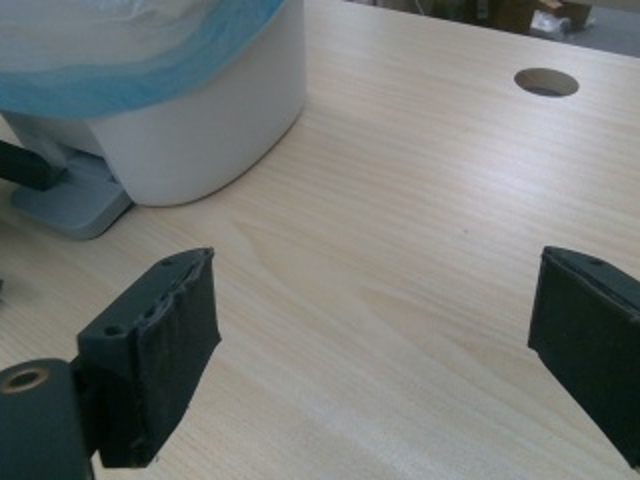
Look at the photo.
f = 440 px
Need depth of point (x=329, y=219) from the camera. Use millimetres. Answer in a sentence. The estimated depth of point (x=329, y=219) from the camera is 251 mm.
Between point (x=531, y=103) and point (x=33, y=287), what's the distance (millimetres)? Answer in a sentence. Measured in 3D, the distance from point (x=531, y=103) to point (x=33, y=287) is 349 mm.
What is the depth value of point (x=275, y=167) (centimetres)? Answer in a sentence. Relative to the camera, point (x=275, y=167) sits at a depth of 28 cm.
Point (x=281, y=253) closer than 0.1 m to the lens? no
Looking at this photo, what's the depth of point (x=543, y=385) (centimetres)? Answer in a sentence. In this image, the depth of point (x=543, y=385) is roughly 18 cm.
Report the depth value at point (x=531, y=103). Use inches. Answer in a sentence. Looking through the camera, point (x=531, y=103) is about 13 in away.
